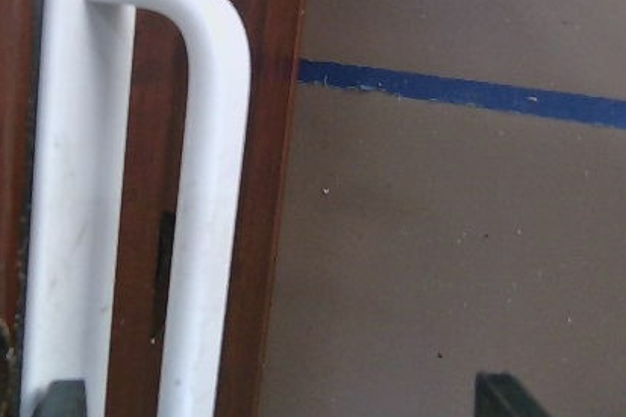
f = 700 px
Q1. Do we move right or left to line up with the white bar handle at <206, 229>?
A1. Left, as far as I can tell.

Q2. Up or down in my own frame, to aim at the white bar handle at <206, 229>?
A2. Move up in the image.

